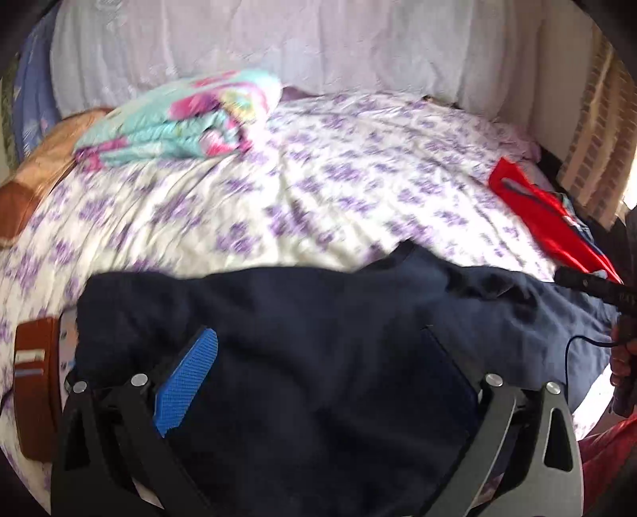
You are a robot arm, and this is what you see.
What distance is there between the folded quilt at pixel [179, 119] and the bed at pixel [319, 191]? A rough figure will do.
11 inches
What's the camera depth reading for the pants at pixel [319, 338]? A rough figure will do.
6 inches
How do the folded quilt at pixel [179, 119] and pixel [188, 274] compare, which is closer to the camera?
Pixel [188, 274]
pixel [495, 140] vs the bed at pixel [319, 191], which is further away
Pixel [495, 140]
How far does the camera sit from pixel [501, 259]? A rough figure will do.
11 inches
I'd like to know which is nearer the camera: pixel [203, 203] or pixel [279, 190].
Pixel [203, 203]
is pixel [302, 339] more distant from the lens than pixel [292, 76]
Nope
